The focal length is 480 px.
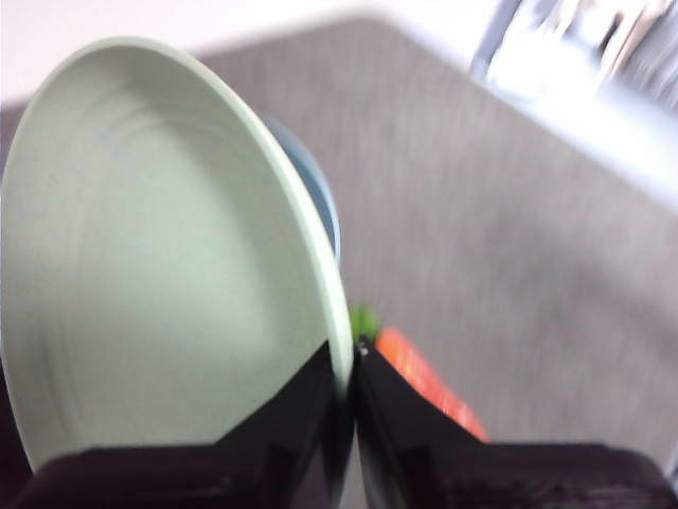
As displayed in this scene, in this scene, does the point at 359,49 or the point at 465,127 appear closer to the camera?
the point at 465,127

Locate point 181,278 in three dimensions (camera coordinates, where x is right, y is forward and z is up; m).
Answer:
(-0.064, 0.187, -0.009)

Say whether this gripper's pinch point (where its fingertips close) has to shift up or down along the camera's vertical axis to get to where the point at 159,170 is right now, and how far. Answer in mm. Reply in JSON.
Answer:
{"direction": "up", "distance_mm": 60}

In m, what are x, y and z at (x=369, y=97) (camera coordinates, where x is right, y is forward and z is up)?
(0.035, 0.755, 0.248)

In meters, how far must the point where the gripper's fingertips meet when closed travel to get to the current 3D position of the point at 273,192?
0.06

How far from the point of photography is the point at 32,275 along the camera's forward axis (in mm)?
219

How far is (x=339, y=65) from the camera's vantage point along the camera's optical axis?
79.6 cm

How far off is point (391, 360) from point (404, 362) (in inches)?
0.55

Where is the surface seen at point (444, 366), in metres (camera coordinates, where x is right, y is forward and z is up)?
(0.098, 0.485, -0.112)

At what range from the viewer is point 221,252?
176 mm

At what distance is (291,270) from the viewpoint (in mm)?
158

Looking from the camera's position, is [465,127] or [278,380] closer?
[278,380]

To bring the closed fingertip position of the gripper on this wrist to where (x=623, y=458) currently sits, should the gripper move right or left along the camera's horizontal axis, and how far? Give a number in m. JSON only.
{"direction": "right", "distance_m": 0.032}

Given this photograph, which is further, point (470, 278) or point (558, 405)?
point (470, 278)

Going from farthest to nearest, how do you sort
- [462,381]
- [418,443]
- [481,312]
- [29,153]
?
[481,312], [462,381], [29,153], [418,443]

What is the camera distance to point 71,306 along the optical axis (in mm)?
221

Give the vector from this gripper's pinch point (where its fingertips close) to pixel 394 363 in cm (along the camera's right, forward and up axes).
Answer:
(4.3, 30.3, -7.1)

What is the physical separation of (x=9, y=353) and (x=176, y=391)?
91 millimetres

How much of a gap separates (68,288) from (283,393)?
0.17 metres

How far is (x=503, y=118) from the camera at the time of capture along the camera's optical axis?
0.81 meters

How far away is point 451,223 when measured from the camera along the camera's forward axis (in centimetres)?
61.6

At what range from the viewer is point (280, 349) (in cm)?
16.5

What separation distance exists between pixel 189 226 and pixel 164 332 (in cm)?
4.6

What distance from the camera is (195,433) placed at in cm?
18.7

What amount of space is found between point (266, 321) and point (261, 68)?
0.66 m

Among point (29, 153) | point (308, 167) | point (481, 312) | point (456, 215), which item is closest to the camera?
point (29, 153)

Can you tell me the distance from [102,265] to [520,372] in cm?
42.4
